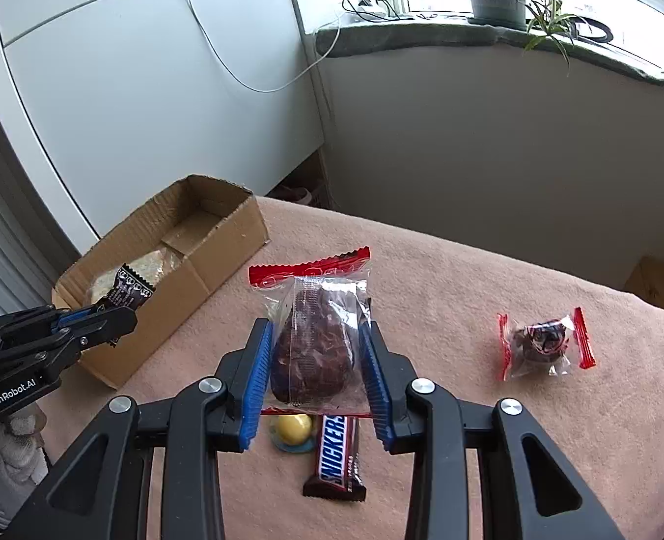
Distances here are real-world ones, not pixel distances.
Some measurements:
point-to-point distance the point at (336,117)–the point at (185,120) = 42.1 centimetres
Euclidean the point at (376,338)–the point at (127,205) = 45.7 centimetres
the point at (478,357) vs the point at (185,120) nearer = the point at (478,357)
the point at (127,205) distance from viewpoint = 38.9 centimetres
depth reading for the point at (386,51) = 52.5 centimetres
the point at (94,52) depth value = 23.8 centimetres
the point at (376,338) distance from viewpoint = 10.4 centimetres
the point at (94,52) ↔ the point at (478,357) distance = 58.3 centimetres
